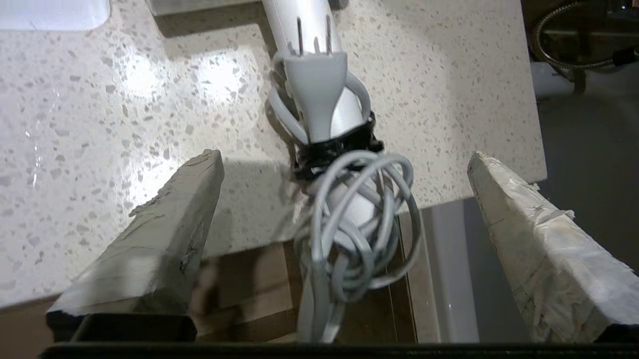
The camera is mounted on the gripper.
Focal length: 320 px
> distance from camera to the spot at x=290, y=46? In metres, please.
around 0.162 metres
